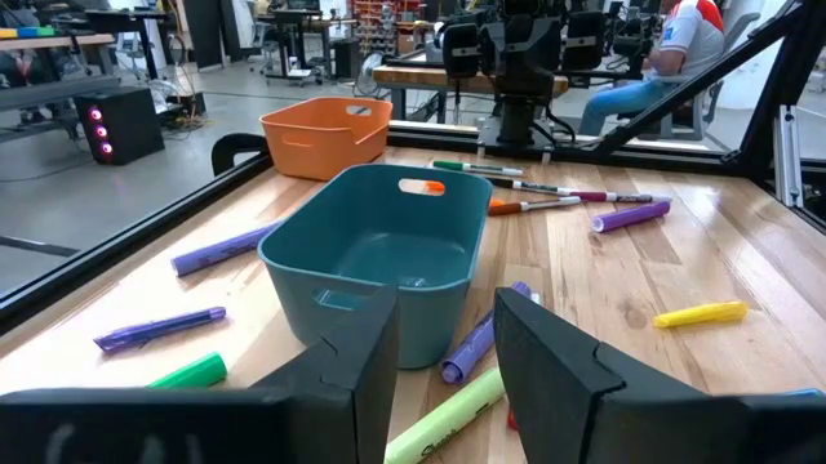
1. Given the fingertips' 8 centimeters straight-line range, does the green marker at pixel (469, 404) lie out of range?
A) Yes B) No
A)
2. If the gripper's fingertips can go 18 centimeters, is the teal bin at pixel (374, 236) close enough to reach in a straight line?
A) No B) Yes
A)
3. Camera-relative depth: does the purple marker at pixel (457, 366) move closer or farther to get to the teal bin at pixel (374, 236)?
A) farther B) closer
A)
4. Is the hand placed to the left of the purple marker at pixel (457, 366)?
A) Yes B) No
A)
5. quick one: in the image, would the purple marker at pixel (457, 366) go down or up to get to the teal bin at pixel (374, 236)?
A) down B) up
B)
